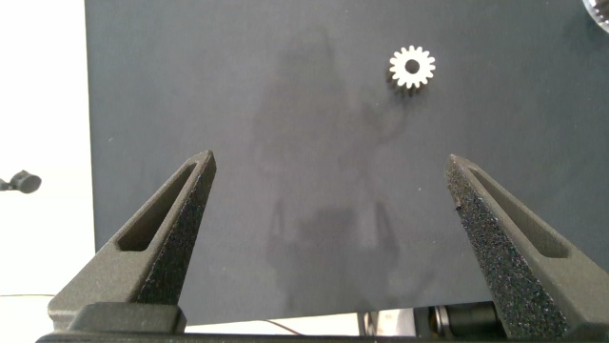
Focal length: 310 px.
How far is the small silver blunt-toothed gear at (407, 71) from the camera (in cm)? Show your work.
True span ≈ 4.3 cm
Endpoints: (395, 86), (425, 51)
Span in pixels = √((425 - 395)² + (86 - 51)²) = 46 px
Depth = focal length · true span / span in pixels = 310 · 4.3 / 46 = 29.0 cm
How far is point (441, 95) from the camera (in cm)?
31.7
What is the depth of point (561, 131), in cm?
30.4
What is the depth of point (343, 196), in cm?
31.8
